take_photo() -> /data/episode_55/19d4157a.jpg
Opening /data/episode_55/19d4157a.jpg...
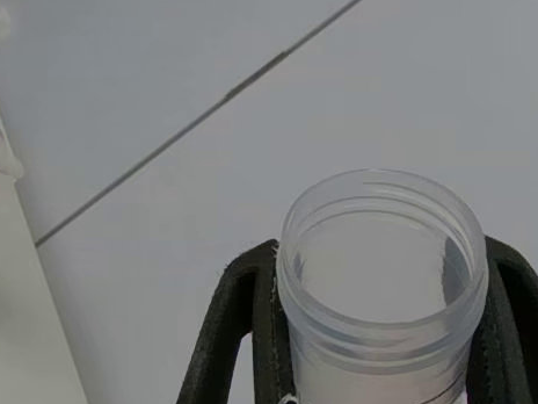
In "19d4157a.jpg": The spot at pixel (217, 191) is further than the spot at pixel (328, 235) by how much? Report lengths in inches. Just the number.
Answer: 12.7
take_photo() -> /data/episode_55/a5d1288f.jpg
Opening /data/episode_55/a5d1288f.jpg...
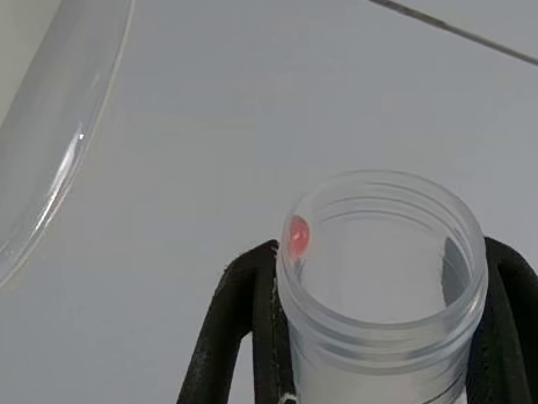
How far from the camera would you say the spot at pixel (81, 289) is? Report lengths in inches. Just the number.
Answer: 14.9
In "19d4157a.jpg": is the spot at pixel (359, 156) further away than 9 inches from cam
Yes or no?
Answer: Yes
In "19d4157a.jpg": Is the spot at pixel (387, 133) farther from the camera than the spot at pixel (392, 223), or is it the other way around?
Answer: spot at pixel (387, 133)
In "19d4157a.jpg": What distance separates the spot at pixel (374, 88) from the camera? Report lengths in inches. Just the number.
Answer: 16.4
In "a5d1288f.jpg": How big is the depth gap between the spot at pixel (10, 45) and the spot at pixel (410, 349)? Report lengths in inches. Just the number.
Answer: 8.6
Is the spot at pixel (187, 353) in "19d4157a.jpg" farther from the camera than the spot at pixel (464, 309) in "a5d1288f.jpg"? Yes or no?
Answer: Yes
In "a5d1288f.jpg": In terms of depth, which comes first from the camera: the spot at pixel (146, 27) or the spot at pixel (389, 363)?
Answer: spot at pixel (389, 363)
